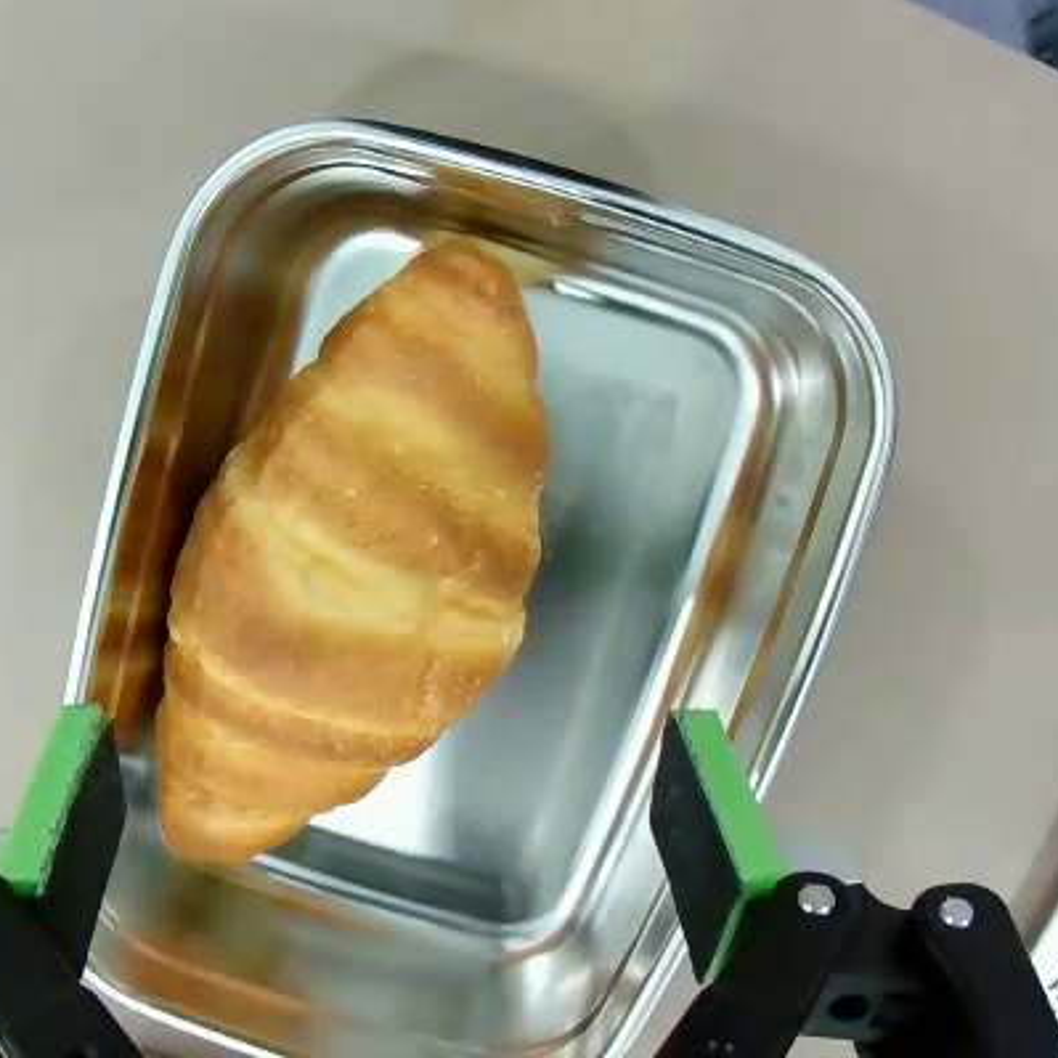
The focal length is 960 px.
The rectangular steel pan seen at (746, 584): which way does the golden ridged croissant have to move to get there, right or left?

Right

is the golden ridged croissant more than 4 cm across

Yes

